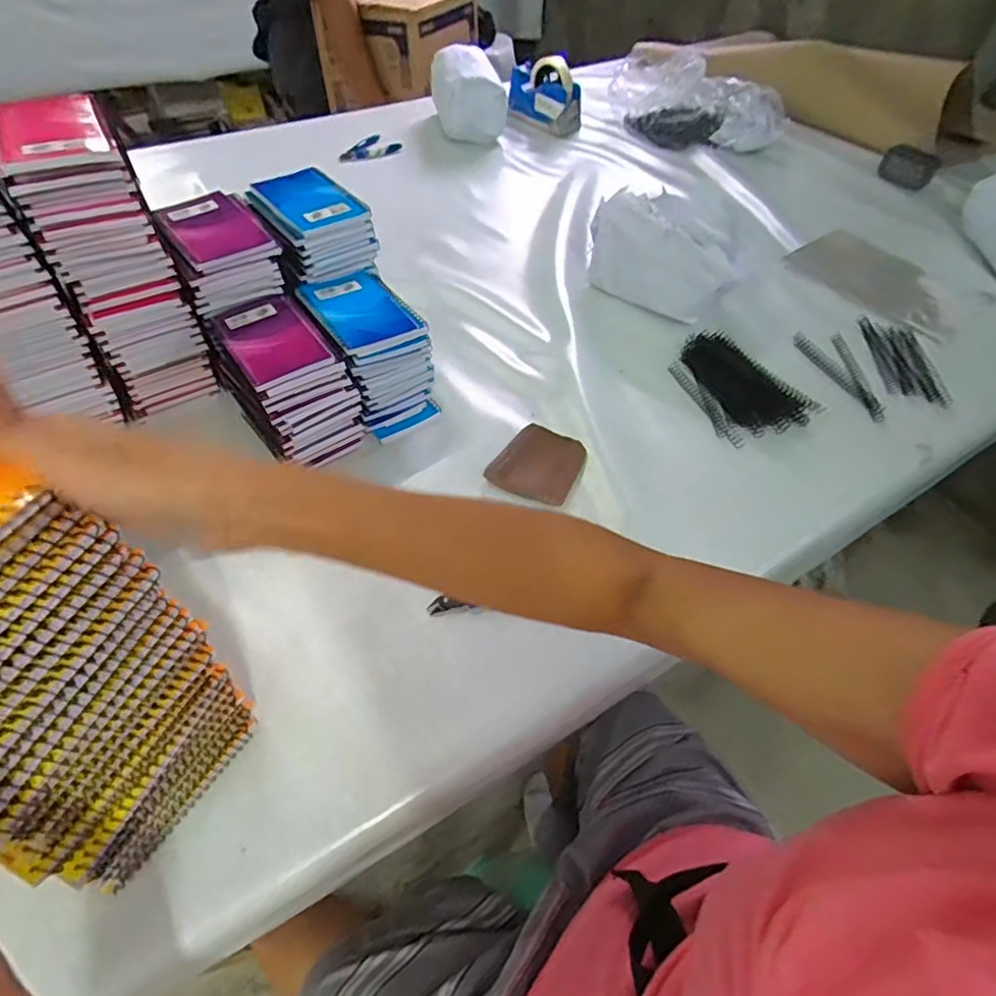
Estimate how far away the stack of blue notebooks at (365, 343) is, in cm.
66.2
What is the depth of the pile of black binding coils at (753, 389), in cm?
71.6
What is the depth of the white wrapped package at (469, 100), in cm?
118.0
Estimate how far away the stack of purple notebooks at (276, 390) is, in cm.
61.9
